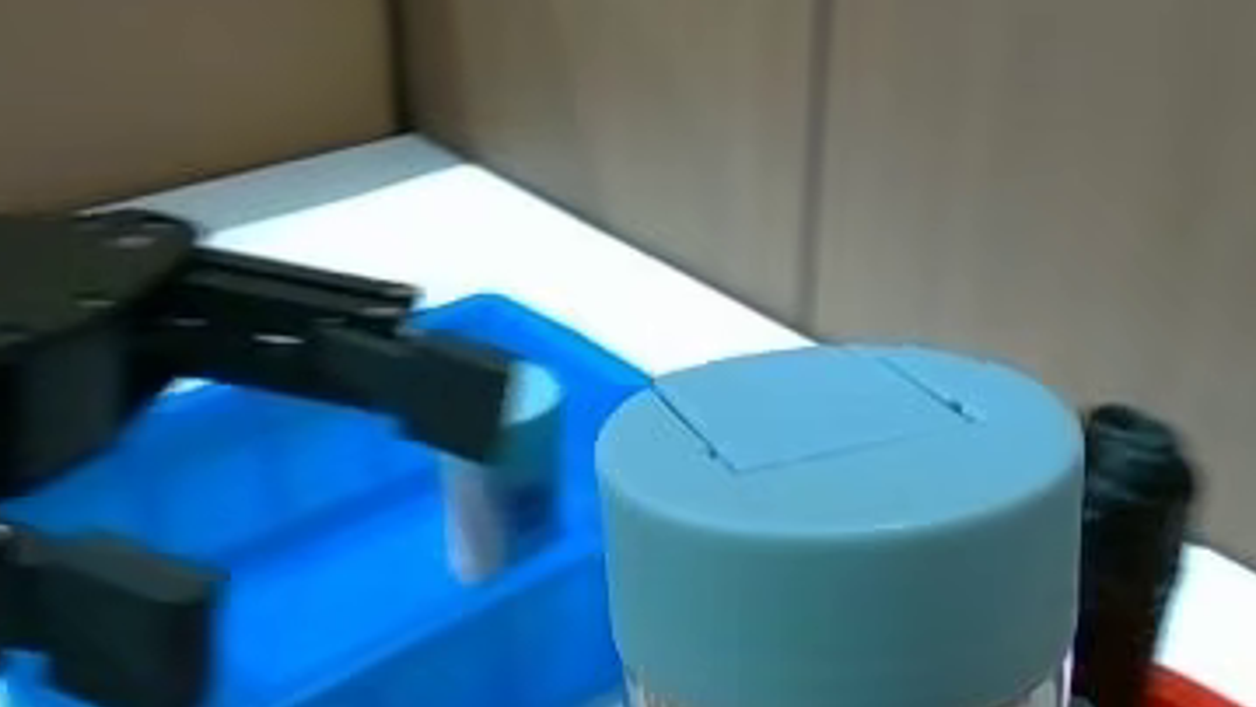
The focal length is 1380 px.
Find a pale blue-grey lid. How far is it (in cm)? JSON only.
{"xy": [844, 523], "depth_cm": 11.1}
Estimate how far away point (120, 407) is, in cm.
20.8
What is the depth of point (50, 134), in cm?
78.3
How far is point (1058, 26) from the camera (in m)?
0.571
